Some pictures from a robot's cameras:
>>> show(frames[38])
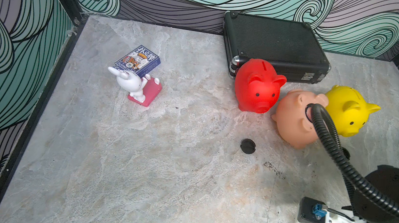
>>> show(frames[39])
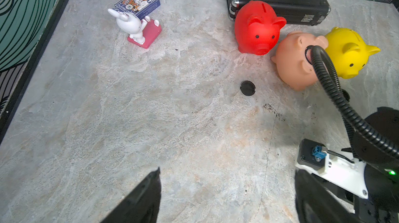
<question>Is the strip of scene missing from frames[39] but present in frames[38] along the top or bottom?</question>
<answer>top</answer>
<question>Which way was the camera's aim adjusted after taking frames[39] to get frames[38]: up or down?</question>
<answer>up</answer>
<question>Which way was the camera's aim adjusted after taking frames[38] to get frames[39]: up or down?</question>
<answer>down</answer>
